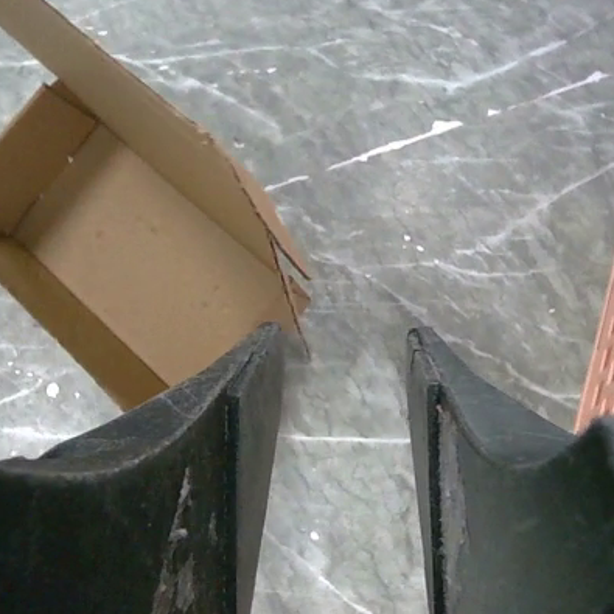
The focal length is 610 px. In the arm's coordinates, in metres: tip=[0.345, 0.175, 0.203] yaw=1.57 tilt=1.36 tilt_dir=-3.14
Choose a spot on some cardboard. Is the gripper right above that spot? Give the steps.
Cardboard: at (140, 244)
Where the gripper would land: (376, 465)
Offset right in the picture ~ -0.142 m
Offset up in the picture ~ 0.127 m
Picture right, in the arm's axes = (cos(yaw), sin(yaw)) = (cos(1.57), sin(1.57)) = (0.001, 1.000)
Picture up, in the arm's axes = (-sin(yaw), cos(yaw)) = (-1.000, 0.001)
Move = offset right * picture right + offset up * picture up = -0.142 * (0.001, 1.000) + 0.127 * (-1.000, 0.001) = (-0.127, -0.142) m
Target = tip + move = (0.345, 0.175) + (-0.127, -0.142) = (0.218, 0.033) m
Distance to move = sqrt((-0.127)**2 + (-0.142)**2) = 0.191 m
Lined up (within 0.02 m)? 0.191 >= 0.02, so no
